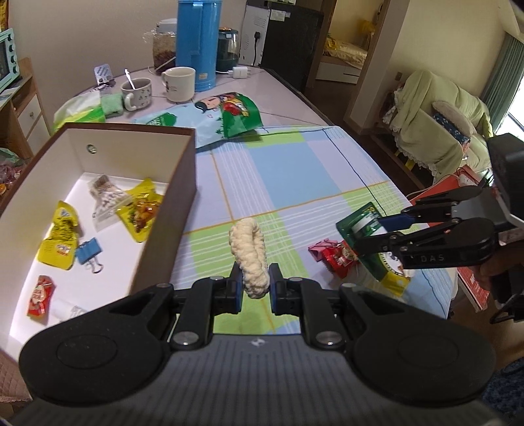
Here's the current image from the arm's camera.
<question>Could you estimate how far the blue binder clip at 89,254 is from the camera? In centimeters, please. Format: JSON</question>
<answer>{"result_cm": 28.6}</answer>
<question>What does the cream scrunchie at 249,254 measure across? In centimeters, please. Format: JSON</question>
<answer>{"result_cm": 1.9}</answer>
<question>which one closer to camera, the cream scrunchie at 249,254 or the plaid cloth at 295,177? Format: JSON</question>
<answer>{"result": "cream scrunchie"}</answer>
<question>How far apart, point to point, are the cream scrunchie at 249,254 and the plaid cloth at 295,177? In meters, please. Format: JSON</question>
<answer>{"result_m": 0.348}</answer>
